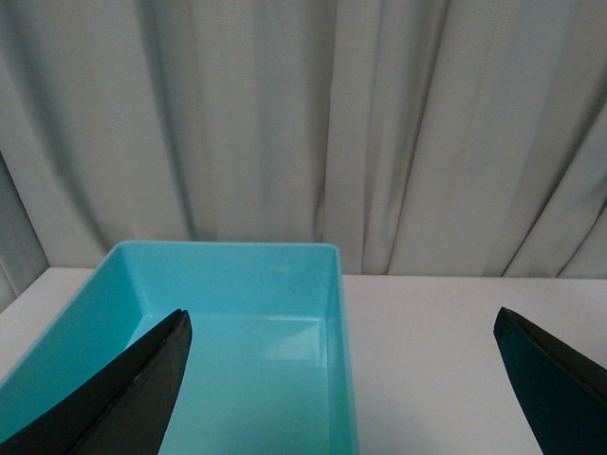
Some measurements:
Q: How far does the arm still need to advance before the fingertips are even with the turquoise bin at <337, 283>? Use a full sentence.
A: Projected onto the approach axis, the distance from the fingertips to the turquoise bin at <337, 283> comes to 0.217 m.
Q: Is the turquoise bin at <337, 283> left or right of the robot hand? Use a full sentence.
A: With respect to the fingers, the turquoise bin at <337, 283> is located on the right.
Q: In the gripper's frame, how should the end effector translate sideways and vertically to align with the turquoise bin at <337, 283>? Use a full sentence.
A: The alignment correction needed for the turquoise bin at <337, 283> in the gripper frame is 0.025 m to the right and 0.158 m down.
